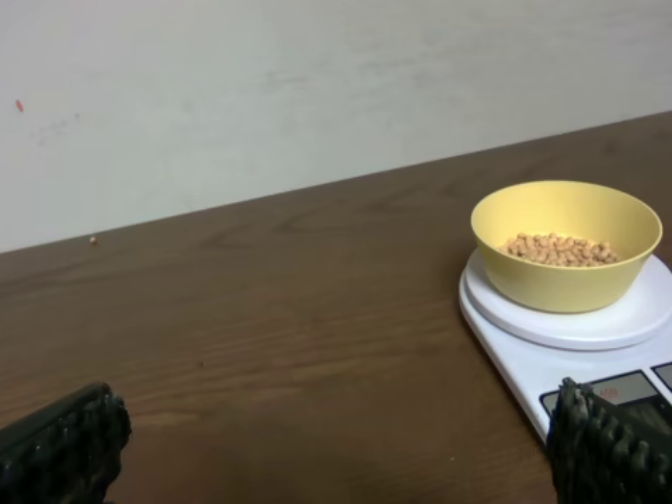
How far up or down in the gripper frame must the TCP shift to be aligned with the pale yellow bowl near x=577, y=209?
Down: 5.0 cm.
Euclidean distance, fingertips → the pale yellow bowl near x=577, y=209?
31.5 cm.
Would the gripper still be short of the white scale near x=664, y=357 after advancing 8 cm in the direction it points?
Yep.
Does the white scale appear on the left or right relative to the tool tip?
Right.
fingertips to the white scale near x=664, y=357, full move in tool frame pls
Right: 19.8 cm, then down: 10.7 cm, then forward: 15.0 cm.
